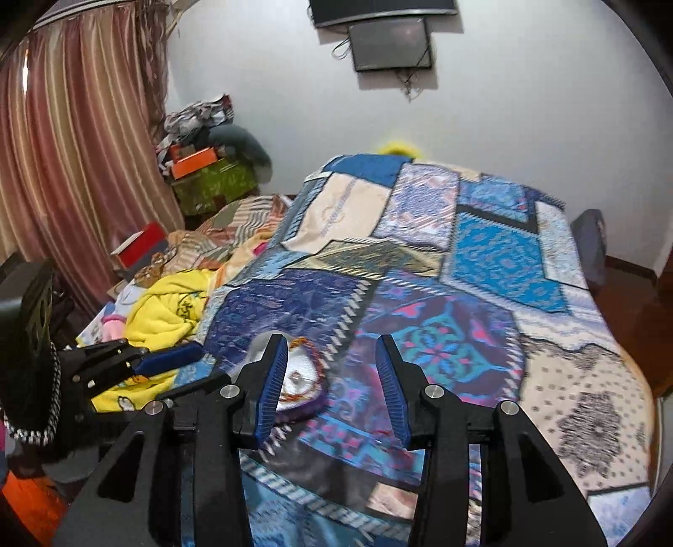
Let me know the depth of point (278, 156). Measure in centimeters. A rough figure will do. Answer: I'd estimate 156 centimeters.
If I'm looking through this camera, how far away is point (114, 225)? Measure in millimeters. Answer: About 1259 millimeters.
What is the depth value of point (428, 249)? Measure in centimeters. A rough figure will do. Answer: About 46 centimeters.
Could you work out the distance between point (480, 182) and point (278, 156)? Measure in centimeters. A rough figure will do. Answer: 134 centimeters or so.
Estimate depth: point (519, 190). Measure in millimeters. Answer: Point (519, 190) sits about 532 millimeters away.
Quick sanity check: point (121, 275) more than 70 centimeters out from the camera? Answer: yes
